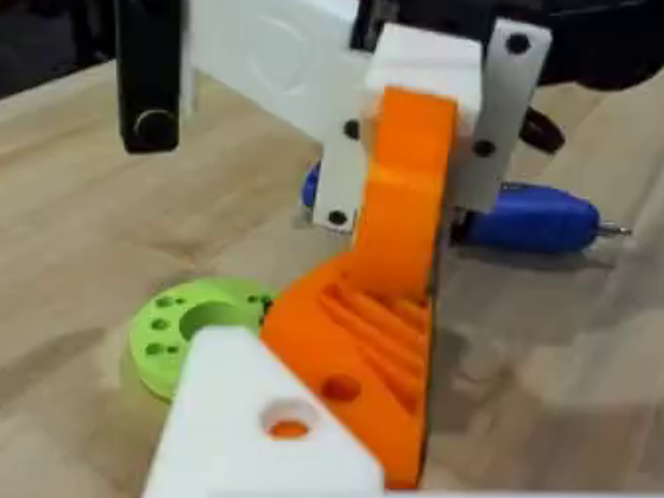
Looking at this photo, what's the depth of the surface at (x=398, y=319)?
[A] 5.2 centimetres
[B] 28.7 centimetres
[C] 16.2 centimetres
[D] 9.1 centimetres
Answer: C
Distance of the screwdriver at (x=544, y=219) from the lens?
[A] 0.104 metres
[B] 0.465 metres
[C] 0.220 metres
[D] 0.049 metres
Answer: B
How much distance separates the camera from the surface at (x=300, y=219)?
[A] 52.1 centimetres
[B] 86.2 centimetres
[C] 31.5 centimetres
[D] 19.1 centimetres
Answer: A
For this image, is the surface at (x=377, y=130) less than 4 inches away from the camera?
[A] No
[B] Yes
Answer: A
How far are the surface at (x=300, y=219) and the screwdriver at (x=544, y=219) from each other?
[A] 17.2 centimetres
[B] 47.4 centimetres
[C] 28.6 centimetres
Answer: A
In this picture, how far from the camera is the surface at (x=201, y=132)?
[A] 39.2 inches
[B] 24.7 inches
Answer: B
